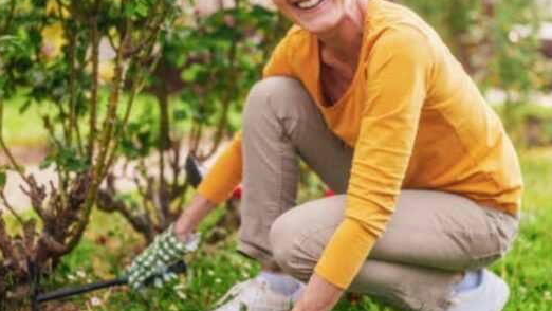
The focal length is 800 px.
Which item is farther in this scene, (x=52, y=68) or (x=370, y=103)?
(x=52, y=68)

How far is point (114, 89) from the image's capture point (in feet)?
7.64

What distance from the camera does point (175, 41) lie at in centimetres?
287

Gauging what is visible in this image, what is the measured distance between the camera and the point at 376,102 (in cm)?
188

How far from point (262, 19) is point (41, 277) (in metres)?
1.25

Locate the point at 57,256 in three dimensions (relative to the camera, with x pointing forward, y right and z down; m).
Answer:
(2.50, -0.69, 0.32)

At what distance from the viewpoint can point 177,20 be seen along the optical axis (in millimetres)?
2926

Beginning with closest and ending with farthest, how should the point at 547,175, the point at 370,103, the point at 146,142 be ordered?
the point at 370,103, the point at 146,142, the point at 547,175

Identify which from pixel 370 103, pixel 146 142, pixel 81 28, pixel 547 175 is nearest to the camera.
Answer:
pixel 370 103

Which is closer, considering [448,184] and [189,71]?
[448,184]

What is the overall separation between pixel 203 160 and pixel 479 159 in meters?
1.33

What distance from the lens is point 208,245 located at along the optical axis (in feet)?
10.6

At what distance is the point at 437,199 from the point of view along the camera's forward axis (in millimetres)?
2125

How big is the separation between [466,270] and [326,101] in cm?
62

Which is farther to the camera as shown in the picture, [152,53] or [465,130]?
[152,53]

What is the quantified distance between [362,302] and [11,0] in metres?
1.48

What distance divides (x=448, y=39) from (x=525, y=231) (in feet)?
28.9

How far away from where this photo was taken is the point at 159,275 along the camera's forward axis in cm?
238

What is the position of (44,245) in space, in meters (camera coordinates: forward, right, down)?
(2.42, -0.70, 0.27)

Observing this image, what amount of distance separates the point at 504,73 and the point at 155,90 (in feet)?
16.3

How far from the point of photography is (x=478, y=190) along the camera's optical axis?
7.04 ft

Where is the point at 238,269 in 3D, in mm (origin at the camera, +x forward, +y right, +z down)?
(2920, -137, 415)

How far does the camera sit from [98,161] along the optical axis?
2390 mm
